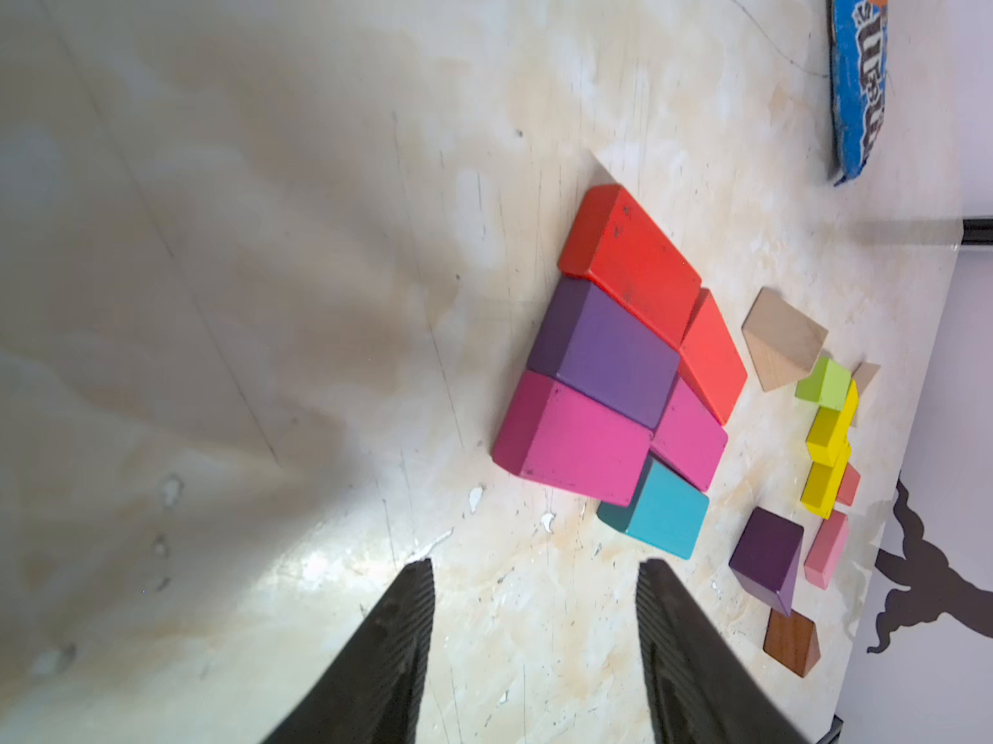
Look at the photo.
[INFO] jaw tip to the orange-red block at (617, 251) distance: 0.09 m
[INFO] TCP approach offset of the magenta block at (566, 444): 0.04 m
[INFO] the small teal block at (664, 516) left/right of gripper: right
[INFO] the magenta block at (566, 444) alignment move from the gripper's centerline: 0.01 m right, 0.00 m up
